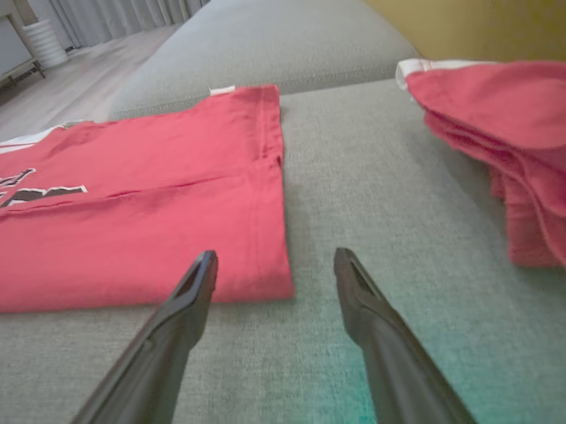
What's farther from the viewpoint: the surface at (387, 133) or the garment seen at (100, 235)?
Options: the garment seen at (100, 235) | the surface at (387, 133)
the surface at (387, 133)
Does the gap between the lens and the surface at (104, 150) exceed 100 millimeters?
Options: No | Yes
Yes
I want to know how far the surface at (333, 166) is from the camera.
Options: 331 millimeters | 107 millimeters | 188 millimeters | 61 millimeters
188 millimeters
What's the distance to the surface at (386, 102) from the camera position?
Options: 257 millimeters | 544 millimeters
257 millimeters
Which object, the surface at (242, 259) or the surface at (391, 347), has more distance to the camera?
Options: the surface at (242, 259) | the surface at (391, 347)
the surface at (242, 259)
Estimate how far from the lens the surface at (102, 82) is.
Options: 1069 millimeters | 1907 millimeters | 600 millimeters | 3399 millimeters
1907 millimeters
